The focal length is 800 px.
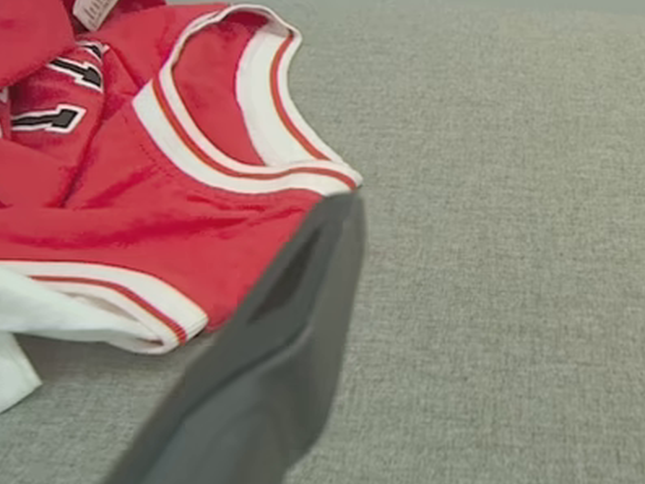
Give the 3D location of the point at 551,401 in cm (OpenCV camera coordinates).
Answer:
(6.5, 4.6, 22.0)

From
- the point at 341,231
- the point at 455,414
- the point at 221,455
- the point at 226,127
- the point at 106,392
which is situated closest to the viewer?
the point at 221,455

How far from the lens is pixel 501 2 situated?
2.381 feet

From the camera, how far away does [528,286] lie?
25.2cm

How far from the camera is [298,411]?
86mm

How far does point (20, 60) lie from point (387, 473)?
226 millimetres

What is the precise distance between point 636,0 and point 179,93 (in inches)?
20.80

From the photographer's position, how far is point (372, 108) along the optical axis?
1.141 ft

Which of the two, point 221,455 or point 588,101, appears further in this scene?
point 588,101

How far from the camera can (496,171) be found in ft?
0.988

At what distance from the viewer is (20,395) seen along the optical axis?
0.242 meters

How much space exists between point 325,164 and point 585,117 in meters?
0.118

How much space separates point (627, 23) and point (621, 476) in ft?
0.993

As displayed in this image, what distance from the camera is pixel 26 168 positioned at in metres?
0.306

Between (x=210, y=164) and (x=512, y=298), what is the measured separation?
0.130 meters

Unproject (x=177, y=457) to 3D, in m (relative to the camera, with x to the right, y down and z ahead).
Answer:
(-0.012, 0.019, 0.075)

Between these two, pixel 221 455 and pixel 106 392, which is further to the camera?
pixel 106 392

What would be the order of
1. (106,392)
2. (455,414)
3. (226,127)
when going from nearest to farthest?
(455,414) < (106,392) < (226,127)

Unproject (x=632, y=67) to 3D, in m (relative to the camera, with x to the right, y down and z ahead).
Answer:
(0.152, -0.086, 0.365)

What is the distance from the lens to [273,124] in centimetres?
33.6

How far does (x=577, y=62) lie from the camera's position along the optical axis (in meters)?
0.371

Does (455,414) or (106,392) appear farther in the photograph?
(106,392)

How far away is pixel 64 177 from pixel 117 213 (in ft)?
0.107
